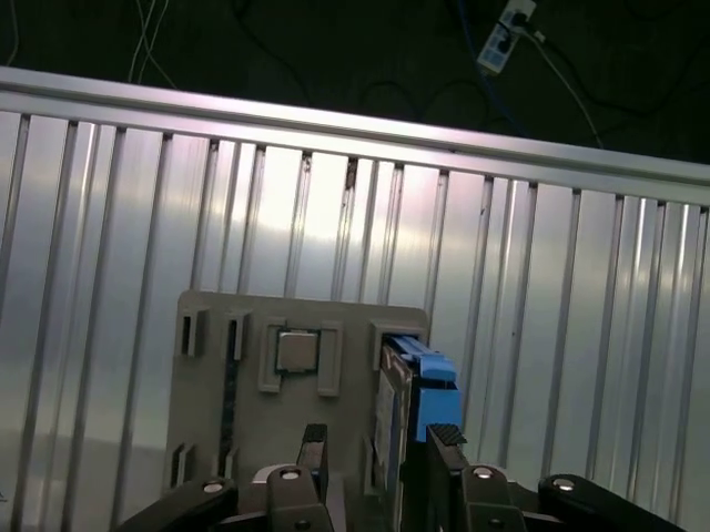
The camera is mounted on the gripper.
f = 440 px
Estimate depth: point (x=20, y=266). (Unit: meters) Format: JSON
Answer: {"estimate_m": 0.364}
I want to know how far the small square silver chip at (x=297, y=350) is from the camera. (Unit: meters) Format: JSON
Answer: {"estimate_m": 0.355}
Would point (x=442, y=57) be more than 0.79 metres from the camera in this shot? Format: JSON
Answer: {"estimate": true}
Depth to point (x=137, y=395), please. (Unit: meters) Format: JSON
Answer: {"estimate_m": 0.366}
